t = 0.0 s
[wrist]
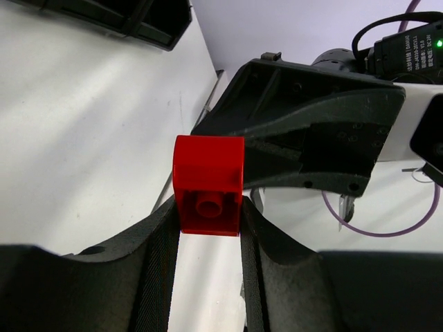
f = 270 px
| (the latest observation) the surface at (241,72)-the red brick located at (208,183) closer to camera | the red brick located at (208,183) |
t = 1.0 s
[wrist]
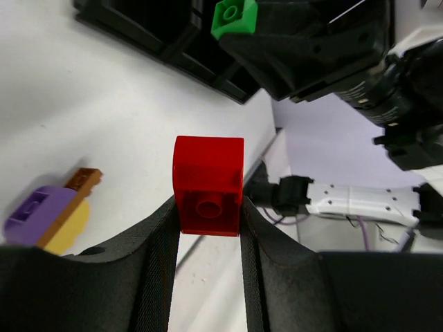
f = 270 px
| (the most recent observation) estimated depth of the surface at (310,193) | 22.3in |
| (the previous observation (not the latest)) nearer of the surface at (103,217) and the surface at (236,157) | the surface at (236,157) |
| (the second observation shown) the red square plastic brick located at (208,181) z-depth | 4.8in |
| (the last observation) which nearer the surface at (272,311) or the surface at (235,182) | the surface at (272,311) |
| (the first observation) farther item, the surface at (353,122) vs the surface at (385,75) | the surface at (385,75) |
